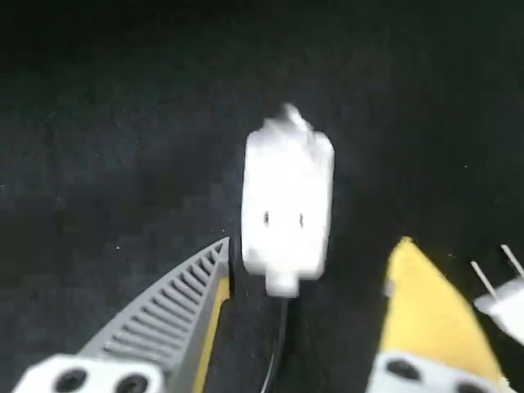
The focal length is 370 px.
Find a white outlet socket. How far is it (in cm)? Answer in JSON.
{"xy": [287, 201], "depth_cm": 12.4}
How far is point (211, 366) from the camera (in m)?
0.14
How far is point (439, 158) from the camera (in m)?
0.14
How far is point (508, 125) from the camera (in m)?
0.14
